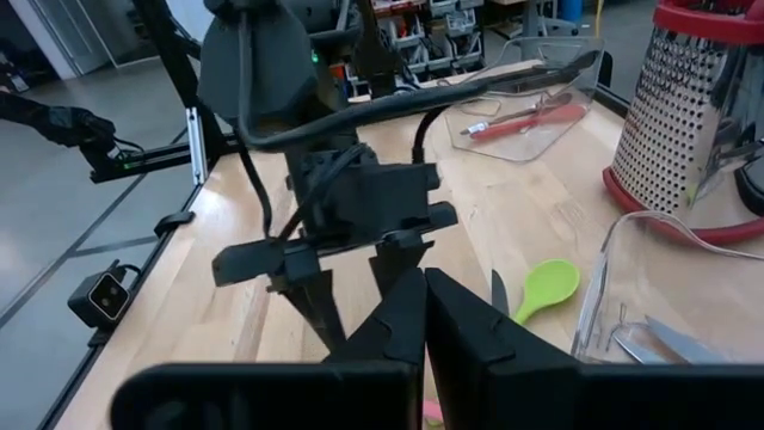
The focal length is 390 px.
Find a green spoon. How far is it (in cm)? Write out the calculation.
Position in the image: (553, 278)
Edge pixels: (532, 271), (552, 305)
Size in the image = √((552 − 532)² + (305 − 271)²) = 39 px
Physical size ≈ 3.8 cm
Depth = focal length × physical size ÷ size in the image = 390 × 3.8 ÷ 39 = 38.0 cm
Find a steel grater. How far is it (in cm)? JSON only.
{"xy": [694, 127], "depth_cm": 33.1}
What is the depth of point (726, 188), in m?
0.341
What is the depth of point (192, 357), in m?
0.386
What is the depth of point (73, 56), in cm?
487.1
